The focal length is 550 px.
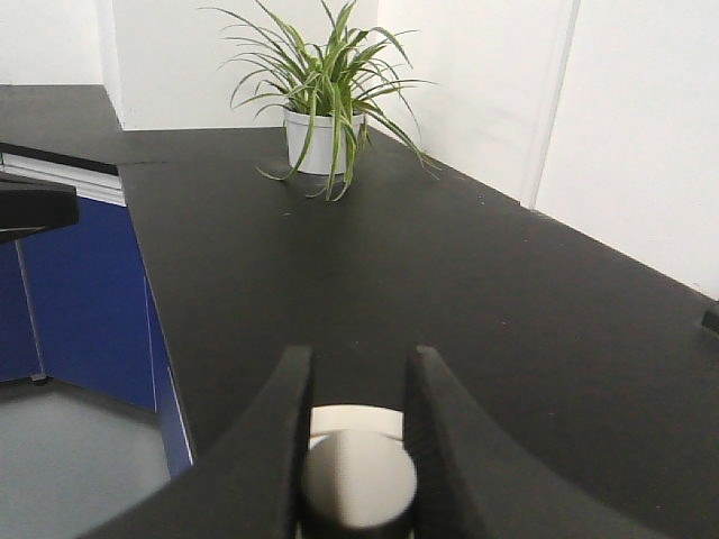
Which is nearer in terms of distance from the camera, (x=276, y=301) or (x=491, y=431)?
(x=491, y=431)

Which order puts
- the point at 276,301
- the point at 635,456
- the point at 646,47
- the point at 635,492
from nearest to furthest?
the point at 635,492, the point at 635,456, the point at 276,301, the point at 646,47

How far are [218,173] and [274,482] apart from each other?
1.13m

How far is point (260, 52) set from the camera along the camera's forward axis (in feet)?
4.82

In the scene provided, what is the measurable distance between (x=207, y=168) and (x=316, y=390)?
744 mm

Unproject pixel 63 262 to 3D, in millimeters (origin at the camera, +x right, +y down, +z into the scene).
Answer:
(-717, 34, 1365)

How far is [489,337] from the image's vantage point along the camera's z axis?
0.67 meters

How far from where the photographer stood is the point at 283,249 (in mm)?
849

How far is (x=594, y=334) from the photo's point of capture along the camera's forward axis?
2.284 feet

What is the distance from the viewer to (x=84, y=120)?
58.24 inches

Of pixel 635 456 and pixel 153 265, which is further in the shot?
pixel 153 265

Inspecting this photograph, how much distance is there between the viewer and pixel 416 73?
4.738 feet

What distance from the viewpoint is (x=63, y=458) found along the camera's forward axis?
140.0 centimetres

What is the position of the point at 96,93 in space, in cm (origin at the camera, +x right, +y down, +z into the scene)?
(-84.2, -49.7, 180.6)

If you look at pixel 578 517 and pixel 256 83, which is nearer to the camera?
pixel 578 517

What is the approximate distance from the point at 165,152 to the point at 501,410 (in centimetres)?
99.7

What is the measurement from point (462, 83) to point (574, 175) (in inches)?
15.46

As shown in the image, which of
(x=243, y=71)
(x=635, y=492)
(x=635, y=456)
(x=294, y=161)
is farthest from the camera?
(x=243, y=71)

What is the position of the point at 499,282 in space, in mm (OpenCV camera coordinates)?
(204, 49, 807)

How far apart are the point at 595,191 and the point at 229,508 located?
1.01m

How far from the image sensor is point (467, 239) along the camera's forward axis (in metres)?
0.94

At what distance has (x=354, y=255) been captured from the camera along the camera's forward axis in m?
0.85

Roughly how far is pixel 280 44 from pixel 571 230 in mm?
914
